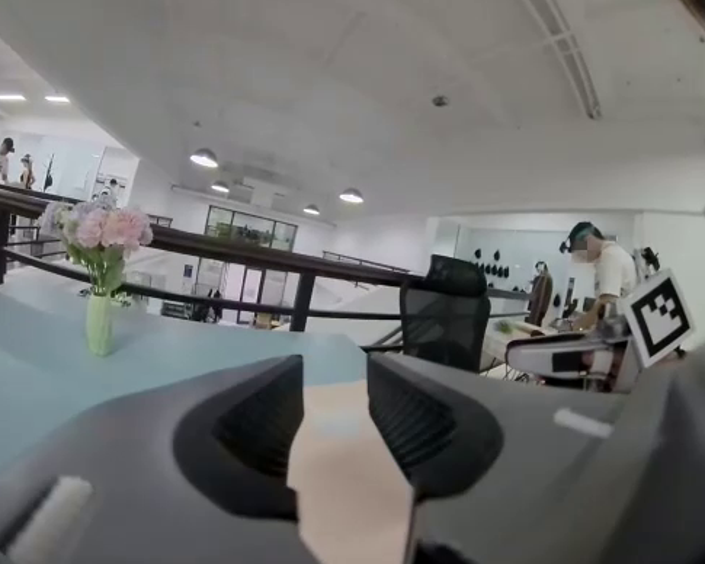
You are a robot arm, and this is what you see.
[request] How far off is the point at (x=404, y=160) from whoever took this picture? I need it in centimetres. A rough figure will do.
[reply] around 400 cm
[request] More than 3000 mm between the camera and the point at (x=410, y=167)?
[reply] yes
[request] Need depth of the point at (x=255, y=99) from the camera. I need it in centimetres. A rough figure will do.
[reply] around 263 cm
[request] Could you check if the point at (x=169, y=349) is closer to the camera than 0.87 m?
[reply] yes
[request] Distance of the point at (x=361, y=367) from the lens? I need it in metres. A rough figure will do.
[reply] around 0.62 m
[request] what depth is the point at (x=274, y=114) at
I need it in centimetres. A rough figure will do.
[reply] around 299 cm
